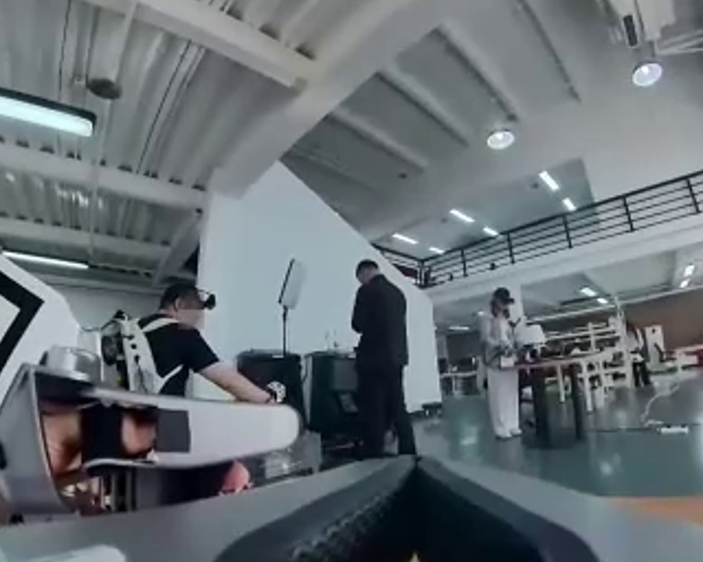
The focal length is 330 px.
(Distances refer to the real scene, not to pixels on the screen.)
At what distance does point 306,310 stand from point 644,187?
6060 millimetres

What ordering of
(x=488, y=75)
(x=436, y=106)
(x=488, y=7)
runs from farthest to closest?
1. (x=436, y=106)
2. (x=488, y=75)
3. (x=488, y=7)

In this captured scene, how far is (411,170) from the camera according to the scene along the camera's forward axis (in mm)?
8142

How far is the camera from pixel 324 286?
408.2cm

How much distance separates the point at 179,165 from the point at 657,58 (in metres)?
7.222

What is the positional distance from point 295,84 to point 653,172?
6294 mm

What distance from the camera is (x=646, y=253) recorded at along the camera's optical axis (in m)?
4.261

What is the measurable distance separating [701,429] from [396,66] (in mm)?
6648

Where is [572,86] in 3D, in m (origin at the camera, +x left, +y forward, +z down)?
(-4.154, 5.135, -3.987)

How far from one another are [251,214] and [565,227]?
18.314ft

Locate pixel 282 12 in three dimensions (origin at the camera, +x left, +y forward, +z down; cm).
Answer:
(43.9, 157.8, -145.3)

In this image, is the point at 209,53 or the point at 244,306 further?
the point at 244,306

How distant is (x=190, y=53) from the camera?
1.789 metres

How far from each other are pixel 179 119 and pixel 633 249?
6.459 metres

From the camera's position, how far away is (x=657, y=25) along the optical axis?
9.218ft

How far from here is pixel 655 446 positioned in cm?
162.6

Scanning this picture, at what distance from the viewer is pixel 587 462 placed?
5.838 feet

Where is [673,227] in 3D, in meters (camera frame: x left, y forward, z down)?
(-5.241, 3.886, -0.998)

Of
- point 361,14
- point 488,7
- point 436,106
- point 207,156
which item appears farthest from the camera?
point 436,106

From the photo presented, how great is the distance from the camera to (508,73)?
5.261 metres

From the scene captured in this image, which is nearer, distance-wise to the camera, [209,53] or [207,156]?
[209,53]

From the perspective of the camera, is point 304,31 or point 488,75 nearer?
point 304,31

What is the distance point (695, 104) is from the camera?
3.648 meters
